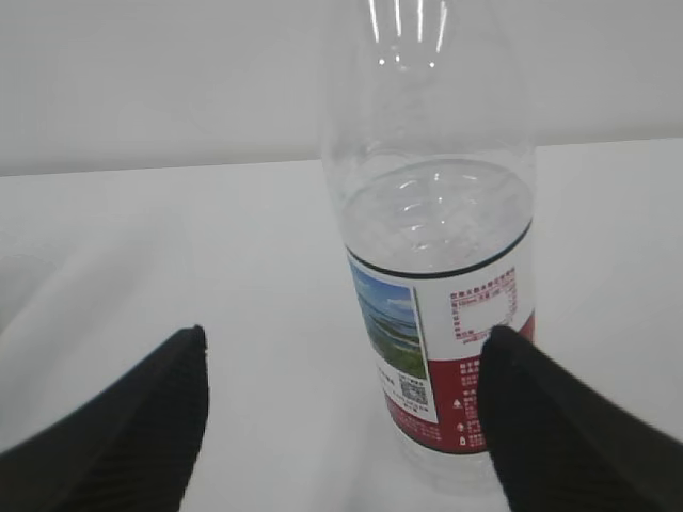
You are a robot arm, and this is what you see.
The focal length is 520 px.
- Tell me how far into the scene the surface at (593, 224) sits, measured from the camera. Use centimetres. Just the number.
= 33.0
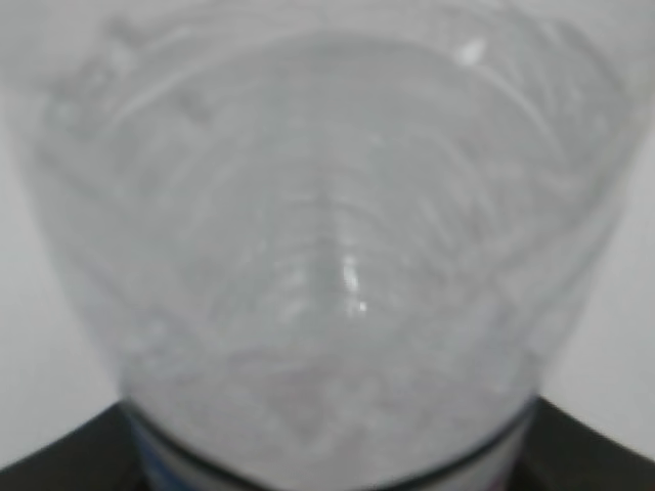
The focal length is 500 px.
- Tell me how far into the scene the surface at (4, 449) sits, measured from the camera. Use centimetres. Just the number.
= 17.8
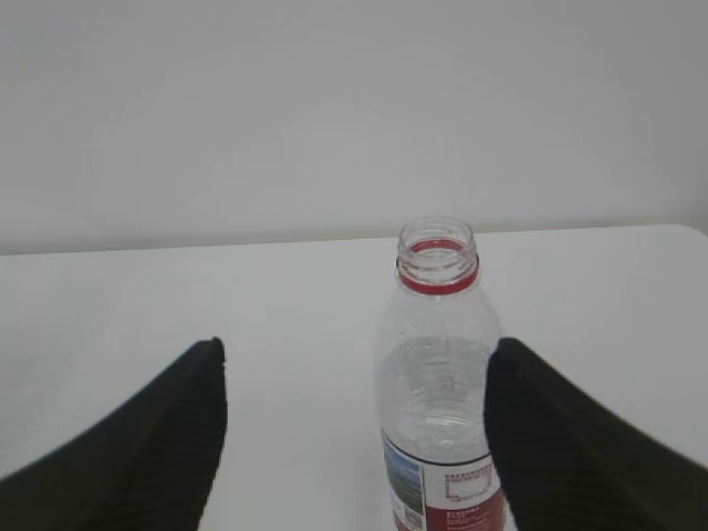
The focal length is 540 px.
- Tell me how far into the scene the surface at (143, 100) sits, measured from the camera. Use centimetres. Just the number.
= 52.2
